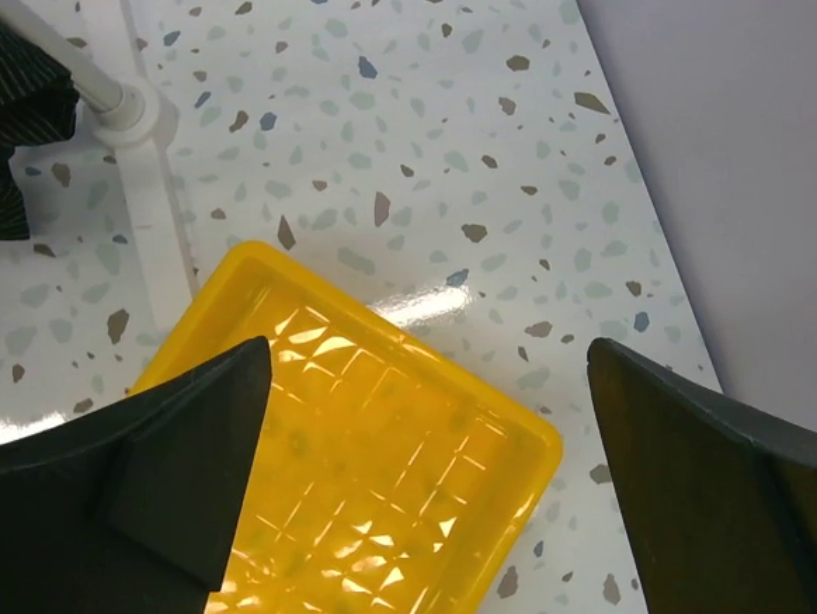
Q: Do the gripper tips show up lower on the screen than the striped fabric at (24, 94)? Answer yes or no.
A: Yes
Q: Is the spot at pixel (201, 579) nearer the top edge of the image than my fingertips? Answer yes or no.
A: No
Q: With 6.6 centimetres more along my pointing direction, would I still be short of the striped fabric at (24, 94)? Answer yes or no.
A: Yes
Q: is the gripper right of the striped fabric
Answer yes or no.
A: Yes
